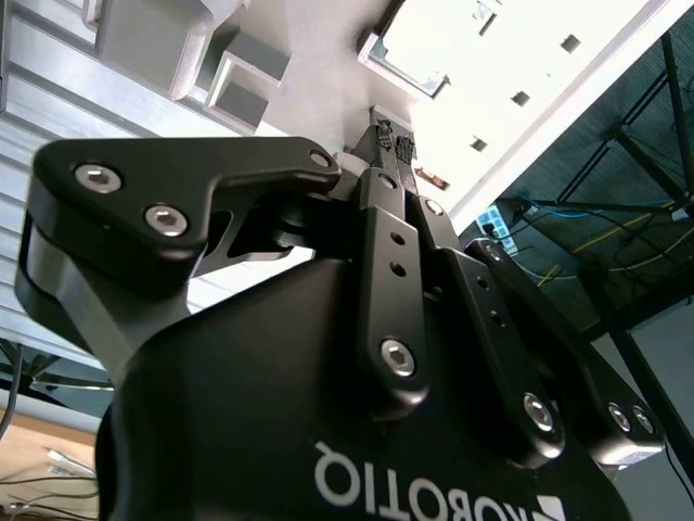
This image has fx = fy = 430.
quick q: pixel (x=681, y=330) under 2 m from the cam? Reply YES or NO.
YES.
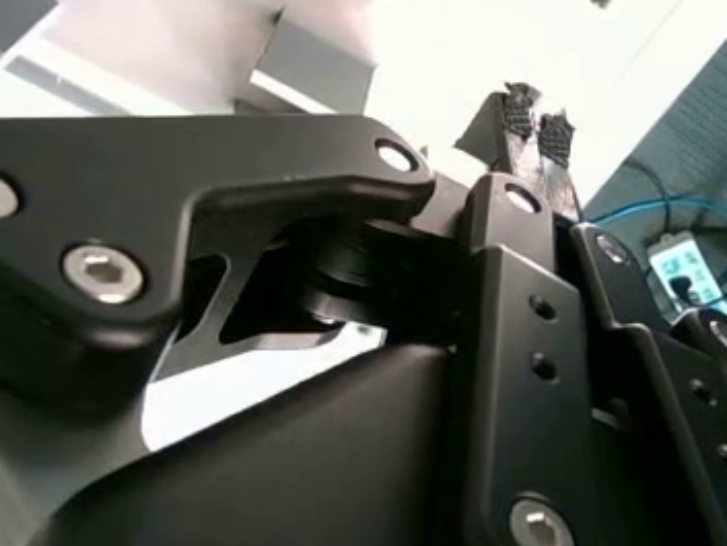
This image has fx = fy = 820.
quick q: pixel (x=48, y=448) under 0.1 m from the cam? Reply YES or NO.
YES.
